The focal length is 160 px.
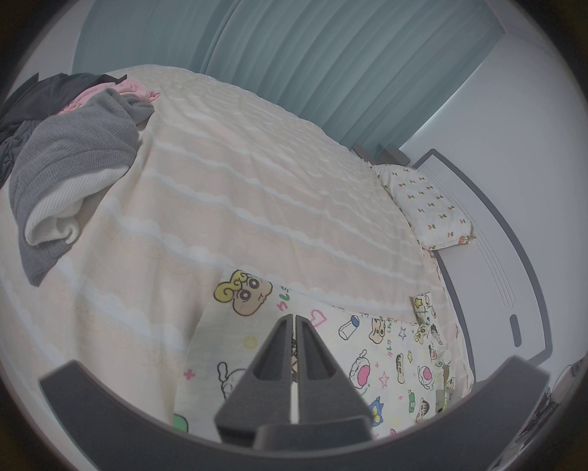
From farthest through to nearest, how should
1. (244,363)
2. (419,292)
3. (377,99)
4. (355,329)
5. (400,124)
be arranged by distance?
1. (400,124)
2. (377,99)
3. (419,292)
4. (355,329)
5. (244,363)

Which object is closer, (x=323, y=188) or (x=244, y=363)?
(x=244, y=363)

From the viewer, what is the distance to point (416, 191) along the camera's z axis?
2.455 ft

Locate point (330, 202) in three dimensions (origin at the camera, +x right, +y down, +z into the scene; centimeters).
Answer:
(8.3, -7.2, 34.0)

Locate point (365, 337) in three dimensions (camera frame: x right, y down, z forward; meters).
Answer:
(0.099, 0.137, 0.181)

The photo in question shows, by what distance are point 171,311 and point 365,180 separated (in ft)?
2.491

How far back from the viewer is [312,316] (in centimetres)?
15.6

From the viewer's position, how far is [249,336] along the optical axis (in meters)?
0.115

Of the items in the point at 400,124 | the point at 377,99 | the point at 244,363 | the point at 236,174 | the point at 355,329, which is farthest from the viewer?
the point at 400,124

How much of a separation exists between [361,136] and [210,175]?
143.9 centimetres

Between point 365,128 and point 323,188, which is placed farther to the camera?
point 365,128

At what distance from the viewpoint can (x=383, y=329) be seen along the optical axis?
0.202 m

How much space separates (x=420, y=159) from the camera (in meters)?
0.954

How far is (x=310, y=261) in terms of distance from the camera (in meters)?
0.211

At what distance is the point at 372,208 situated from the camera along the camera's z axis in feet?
1.580

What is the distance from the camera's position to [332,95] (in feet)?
2.932

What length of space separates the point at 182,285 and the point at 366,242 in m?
0.335

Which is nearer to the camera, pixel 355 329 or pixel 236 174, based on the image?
pixel 355 329

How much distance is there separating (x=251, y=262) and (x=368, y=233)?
11.98 inches

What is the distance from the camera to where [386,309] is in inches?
9.45

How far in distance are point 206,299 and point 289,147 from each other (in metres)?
0.430

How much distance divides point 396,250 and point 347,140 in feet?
3.934

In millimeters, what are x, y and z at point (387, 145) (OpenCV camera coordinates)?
(879, -834, 1215)
